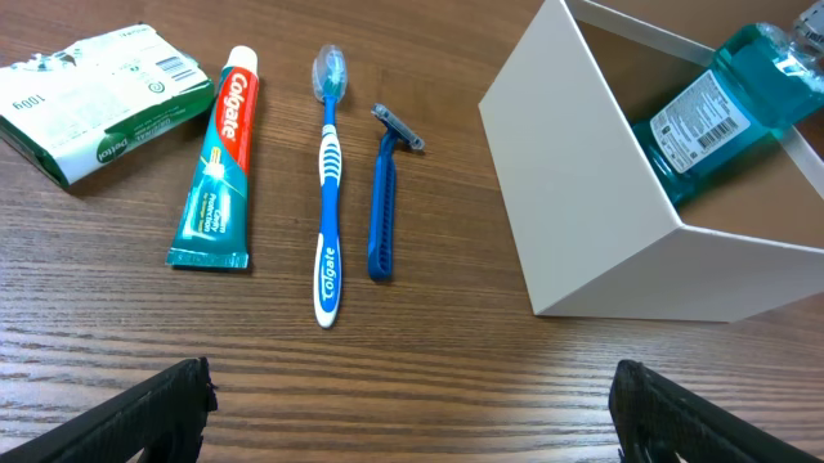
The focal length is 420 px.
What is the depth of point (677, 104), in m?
0.325
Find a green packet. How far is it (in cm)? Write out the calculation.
Position in the image: (93, 98)
Edges: (71, 45), (128, 149)
Size in the image = sqrt((128 - 71)^2 + (149 - 45)^2) = 119 px
Physical size ≈ 5.6 cm
Distance from the camera = focal length * physical size / size in the image = 420 * 5.6 / 119 = 19.8 cm
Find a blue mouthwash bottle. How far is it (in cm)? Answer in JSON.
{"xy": [756, 91], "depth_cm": 27.8}
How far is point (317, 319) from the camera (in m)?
0.201
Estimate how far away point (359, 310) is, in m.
0.212
